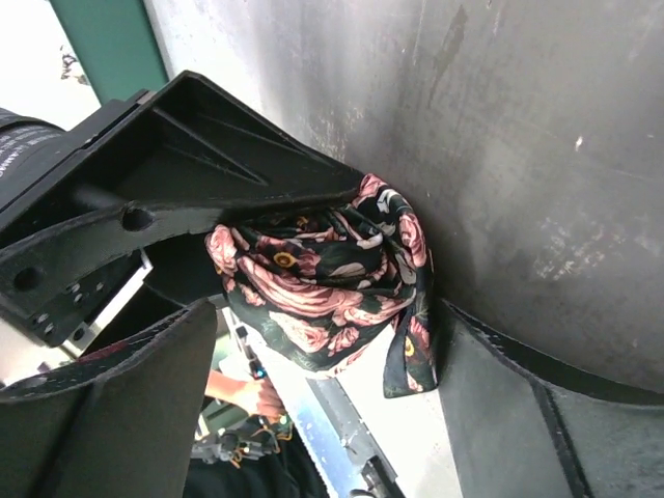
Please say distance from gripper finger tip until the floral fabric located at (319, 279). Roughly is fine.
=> 2 cm.
